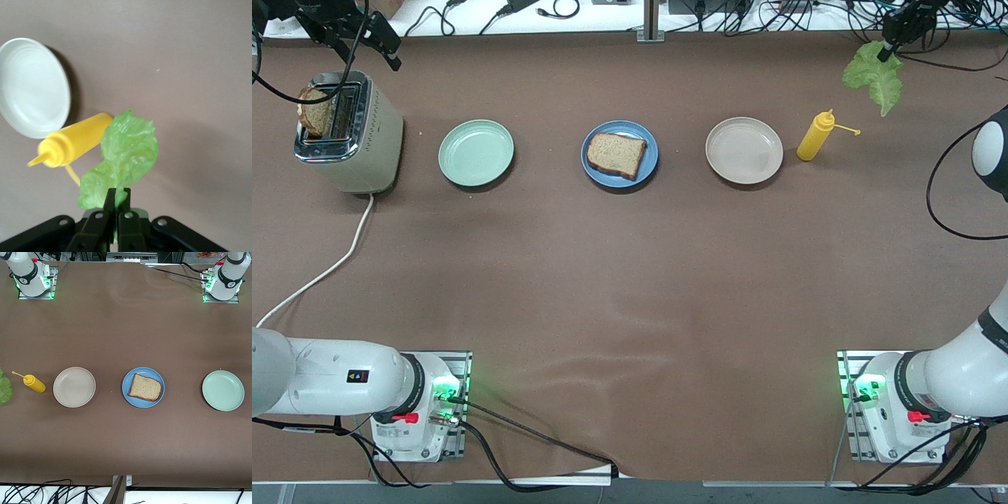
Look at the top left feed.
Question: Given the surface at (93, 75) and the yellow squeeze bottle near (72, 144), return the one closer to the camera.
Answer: the yellow squeeze bottle near (72, 144)

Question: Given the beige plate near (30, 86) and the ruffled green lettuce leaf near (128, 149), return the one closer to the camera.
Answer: the ruffled green lettuce leaf

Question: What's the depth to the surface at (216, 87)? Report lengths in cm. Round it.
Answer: 30 cm

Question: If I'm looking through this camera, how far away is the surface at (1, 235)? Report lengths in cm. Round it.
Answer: 65 cm

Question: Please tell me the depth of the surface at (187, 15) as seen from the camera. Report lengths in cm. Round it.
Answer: 29 cm

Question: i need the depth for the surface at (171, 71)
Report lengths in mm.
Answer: 318 mm

